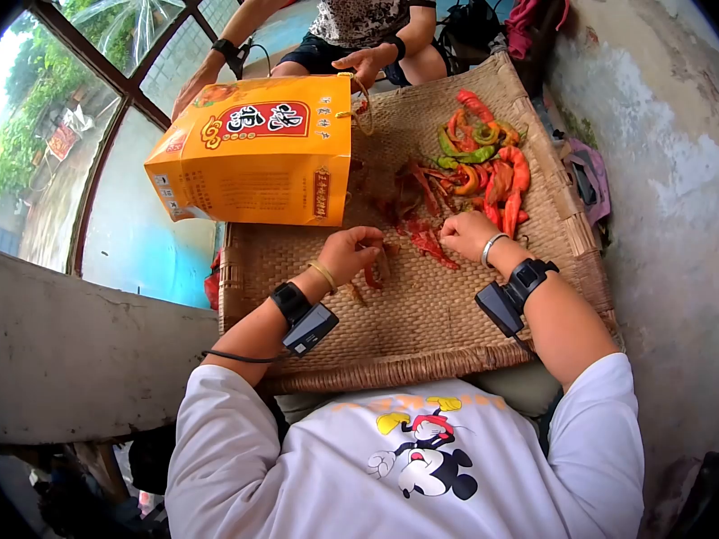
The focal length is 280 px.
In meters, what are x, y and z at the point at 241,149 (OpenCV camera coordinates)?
(-0.149, -0.150, 0.302)

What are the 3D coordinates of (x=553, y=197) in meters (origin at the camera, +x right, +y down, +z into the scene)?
(0.310, -0.113, 0.352)

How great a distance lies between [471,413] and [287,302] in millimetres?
251

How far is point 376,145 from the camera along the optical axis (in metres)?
0.528

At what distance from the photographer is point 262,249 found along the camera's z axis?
1.565 feet

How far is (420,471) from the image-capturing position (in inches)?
7.22

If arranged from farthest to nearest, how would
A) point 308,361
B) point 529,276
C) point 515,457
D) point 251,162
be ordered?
point 308,361 → point 251,162 → point 529,276 → point 515,457

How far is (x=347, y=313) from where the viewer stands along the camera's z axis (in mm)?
465

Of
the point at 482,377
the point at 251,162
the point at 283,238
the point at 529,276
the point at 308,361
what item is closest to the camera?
the point at 529,276

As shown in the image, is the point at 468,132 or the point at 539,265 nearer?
the point at 539,265

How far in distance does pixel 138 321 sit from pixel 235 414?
1.103 feet

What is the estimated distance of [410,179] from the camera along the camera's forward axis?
480mm

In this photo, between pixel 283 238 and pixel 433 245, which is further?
pixel 283 238

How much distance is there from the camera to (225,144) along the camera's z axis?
0.303m

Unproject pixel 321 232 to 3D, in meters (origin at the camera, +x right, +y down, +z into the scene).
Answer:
(-0.071, -0.071, 0.518)

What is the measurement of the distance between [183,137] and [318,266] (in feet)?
0.893

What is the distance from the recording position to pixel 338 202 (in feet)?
1.251

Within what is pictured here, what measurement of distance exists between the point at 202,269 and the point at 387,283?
2.455ft

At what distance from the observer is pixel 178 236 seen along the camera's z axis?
2.547 ft

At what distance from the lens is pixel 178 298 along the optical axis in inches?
29.16

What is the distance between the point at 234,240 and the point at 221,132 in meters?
0.192

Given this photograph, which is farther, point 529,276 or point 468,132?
point 468,132

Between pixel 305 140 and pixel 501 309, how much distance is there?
1.037ft
